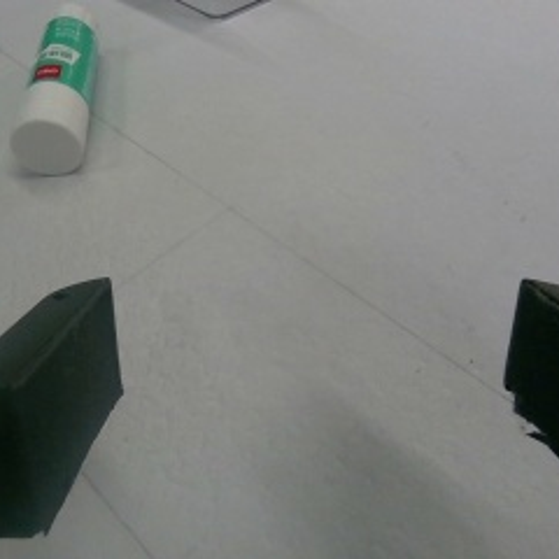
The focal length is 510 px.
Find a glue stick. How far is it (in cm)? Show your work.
Pixel: (59, 92)
Edges: (27, 85), (94, 94)
Size in pixels = sqrt((94 - 27)^2 + (94 - 85)^2) = 68 px
True size ≈ 2.5 cm
Depth = focal length * true size / size in pixels = 510 * 2.5 / 68 = 18.8 cm
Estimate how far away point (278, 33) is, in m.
0.27
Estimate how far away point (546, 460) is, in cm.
13.4
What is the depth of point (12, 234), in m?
0.18
